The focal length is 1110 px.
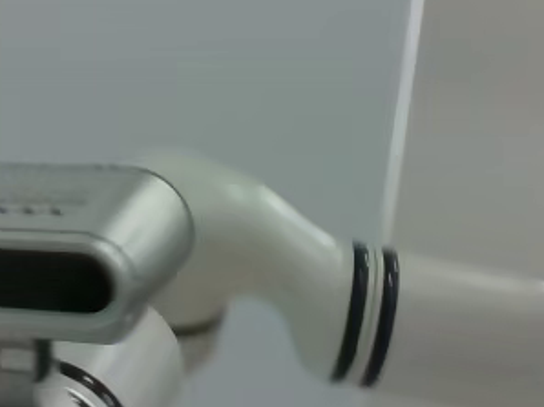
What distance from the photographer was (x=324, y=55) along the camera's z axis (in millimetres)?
913

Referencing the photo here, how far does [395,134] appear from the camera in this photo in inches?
35.03

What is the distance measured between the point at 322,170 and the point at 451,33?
1.439 metres

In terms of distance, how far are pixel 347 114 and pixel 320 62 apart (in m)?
0.050

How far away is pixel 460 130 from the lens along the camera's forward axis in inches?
86.19

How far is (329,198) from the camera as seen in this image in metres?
0.875

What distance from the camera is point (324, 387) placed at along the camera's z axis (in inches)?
32.76

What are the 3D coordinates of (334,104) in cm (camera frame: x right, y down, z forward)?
(5.0, -7.9, 89.9)

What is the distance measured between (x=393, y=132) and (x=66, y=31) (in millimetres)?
290

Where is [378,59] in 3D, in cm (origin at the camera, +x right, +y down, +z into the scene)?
(8.6, -11.7, 90.9)

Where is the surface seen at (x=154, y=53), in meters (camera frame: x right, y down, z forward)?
(-0.098, -0.126, 0.925)

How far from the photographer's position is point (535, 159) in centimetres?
215.7

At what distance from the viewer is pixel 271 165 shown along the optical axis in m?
0.887

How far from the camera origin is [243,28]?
0.926 meters

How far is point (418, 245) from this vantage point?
2099mm

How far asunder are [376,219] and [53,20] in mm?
326
